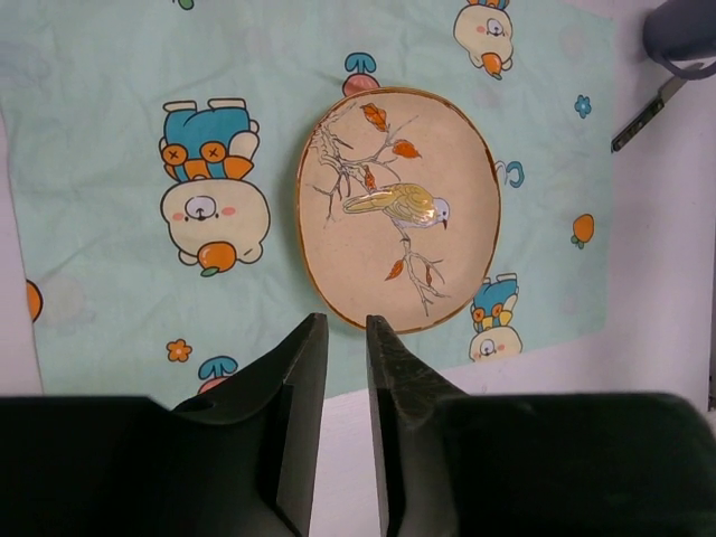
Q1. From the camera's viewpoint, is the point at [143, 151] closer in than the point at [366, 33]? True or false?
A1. True.

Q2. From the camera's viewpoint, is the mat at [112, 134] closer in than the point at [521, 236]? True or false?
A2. True.

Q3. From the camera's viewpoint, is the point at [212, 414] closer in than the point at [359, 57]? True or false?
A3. True.

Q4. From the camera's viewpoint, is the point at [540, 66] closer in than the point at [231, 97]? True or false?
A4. False.

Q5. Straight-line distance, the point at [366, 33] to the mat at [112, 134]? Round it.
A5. 8 inches.

